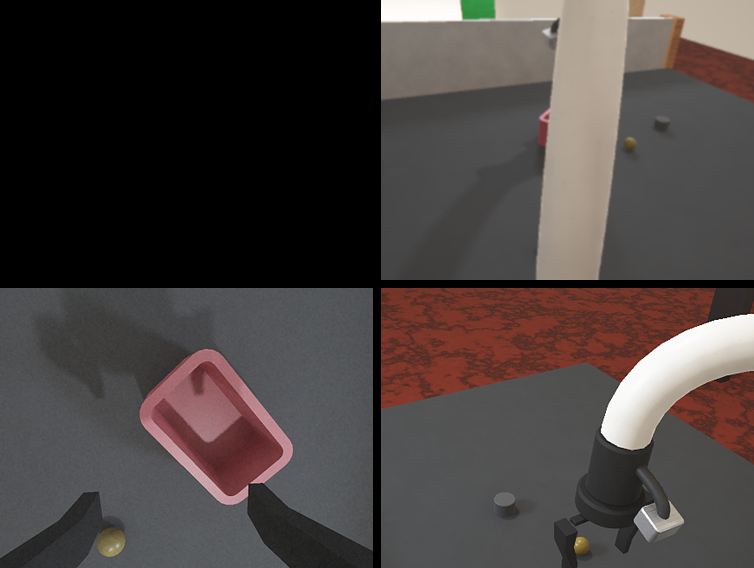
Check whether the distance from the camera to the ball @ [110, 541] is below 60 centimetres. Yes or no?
Yes.
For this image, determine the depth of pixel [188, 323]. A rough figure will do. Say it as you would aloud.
Twenty-one centimetres.
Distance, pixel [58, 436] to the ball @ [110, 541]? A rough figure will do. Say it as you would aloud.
Twelve centimetres.
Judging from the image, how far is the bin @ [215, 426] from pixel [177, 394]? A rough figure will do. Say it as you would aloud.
Five centimetres.
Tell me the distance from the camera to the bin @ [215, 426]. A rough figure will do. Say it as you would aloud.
Twenty-four centimetres.
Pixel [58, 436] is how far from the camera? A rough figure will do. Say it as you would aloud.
Twenty-three centimetres.
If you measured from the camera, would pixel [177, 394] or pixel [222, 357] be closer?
Pixel [222, 357].
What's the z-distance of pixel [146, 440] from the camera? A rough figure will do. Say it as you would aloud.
Twenty-four centimetres.
